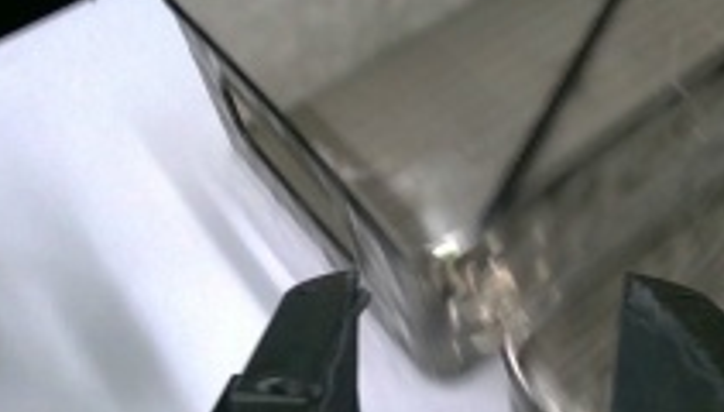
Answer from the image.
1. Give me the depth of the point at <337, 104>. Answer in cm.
33.1 cm.
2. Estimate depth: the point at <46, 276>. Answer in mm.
302 mm.
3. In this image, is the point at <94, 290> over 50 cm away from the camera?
Nope.
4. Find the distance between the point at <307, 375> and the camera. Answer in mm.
72 mm.
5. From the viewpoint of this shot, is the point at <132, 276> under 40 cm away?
Yep.
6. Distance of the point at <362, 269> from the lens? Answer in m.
0.233 m.
